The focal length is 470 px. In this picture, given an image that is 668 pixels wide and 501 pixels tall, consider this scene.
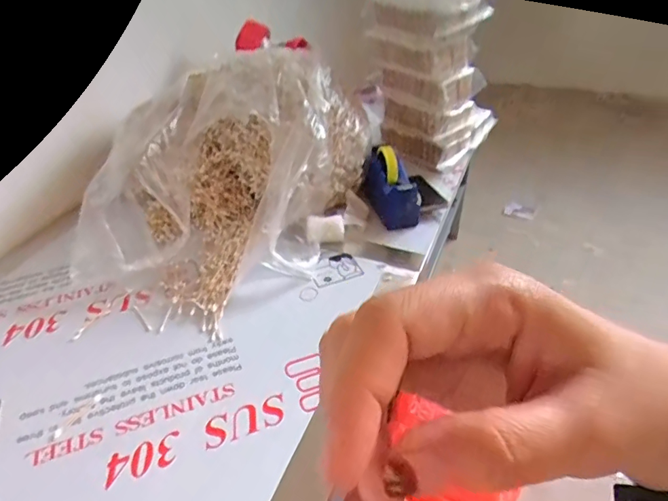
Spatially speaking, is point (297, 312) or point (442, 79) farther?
point (442, 79)

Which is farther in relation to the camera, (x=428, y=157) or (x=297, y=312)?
(x=428, y=157)

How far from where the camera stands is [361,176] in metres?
1.04

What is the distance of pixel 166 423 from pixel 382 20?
946mm

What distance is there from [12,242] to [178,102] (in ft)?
1.64

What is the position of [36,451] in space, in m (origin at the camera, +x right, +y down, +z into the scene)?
(-0.394, 0.267, 0.631)

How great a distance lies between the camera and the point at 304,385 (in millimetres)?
700

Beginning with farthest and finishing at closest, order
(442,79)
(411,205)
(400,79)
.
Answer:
1. (400,79)
2. (442,79)
3. (411,205)

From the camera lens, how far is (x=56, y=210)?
113.3cm

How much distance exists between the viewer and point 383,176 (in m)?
1.03

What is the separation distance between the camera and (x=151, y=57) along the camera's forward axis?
1.54 m

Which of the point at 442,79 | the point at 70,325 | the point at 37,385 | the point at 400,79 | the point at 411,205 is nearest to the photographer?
the point at 37,385

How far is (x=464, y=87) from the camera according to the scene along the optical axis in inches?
45.67

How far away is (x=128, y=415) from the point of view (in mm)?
667

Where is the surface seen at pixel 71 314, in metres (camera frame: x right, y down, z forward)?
(-0.460, 0.112, 0.833)

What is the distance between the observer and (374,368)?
0.12m

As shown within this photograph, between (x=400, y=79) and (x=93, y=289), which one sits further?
(x=400, y=79)

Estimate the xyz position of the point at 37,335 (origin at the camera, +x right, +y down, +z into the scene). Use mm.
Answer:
(-499, 144, 801)

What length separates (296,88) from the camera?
94.6cm

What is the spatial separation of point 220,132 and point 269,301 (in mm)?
403

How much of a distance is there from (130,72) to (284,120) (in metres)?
0.89

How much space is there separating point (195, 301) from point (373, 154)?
0.48 meters

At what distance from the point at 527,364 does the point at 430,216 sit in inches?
35.20
